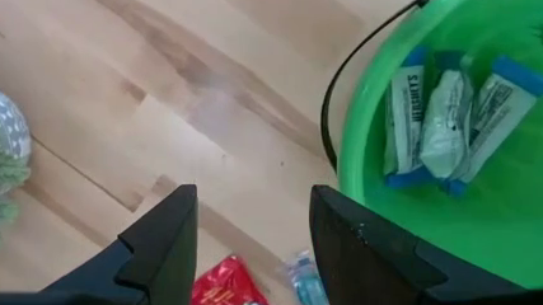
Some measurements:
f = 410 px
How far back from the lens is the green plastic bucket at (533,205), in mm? About 263 millimetres.
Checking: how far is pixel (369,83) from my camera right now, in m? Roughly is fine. About 0.16 metres.
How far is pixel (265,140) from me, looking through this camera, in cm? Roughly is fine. About 31 centimetres.
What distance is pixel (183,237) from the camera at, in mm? About 82 millimetres.
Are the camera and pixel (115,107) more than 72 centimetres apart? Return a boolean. False
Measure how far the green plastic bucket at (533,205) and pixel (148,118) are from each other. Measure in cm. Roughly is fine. About 26 centimetres.
